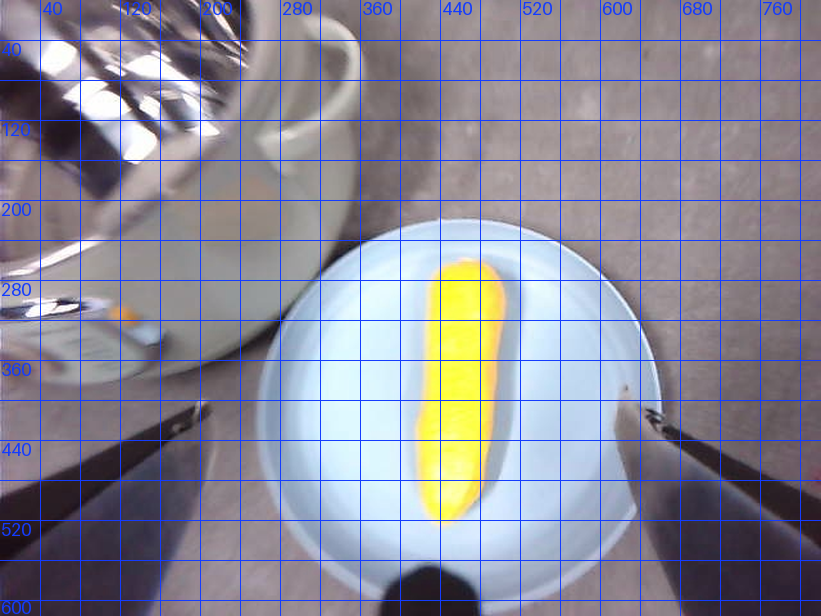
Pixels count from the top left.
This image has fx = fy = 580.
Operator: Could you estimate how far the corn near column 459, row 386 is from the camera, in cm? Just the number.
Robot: 27
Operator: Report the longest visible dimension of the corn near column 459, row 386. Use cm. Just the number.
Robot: 13
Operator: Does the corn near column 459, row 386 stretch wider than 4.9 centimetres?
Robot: No
